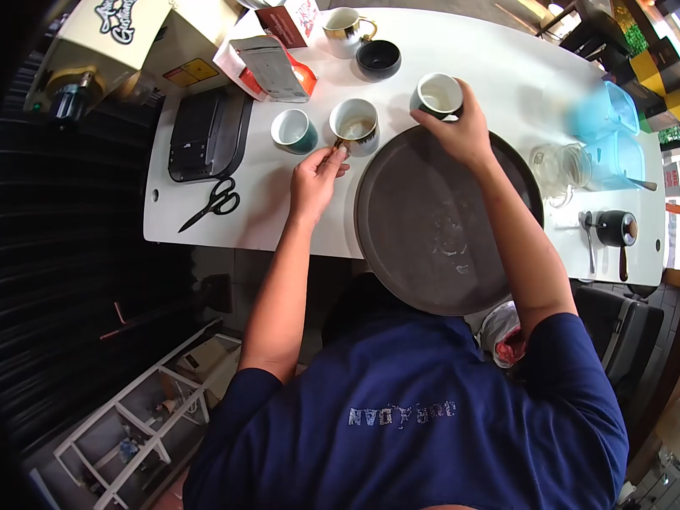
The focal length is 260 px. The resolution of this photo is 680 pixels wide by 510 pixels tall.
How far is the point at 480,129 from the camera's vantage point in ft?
0.94

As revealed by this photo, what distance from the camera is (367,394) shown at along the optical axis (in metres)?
0.21

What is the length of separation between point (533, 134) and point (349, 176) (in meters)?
0.39

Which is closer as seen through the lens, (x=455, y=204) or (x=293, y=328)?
(x=293, y=328)

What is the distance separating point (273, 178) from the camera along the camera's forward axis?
48.6cm

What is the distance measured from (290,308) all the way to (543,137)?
1.874ft

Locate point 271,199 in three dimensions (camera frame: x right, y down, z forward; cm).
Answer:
(-13.4, -10.7, 49.0)

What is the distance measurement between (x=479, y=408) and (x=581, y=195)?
52.4 cm

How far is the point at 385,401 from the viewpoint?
0.21m

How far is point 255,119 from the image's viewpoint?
1.595 ft

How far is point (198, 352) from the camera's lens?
1.23 m

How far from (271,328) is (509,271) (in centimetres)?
34.2

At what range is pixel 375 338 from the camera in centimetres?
32.1

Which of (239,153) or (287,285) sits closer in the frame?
(287,285)

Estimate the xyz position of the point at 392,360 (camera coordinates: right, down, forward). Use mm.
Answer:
(56, 116, 267)

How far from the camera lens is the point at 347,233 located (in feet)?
1.53

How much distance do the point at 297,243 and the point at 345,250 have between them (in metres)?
0.12

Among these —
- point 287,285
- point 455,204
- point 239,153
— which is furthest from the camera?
point 239,153

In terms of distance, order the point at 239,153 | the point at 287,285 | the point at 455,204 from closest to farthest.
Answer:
the point at 287,285, the point at 455,204, the point at 239,153

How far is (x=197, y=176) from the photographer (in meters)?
0.49

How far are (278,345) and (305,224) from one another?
0.576 feet

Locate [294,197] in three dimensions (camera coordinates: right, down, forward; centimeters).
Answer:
(-6.8, -8.5, 37.6)
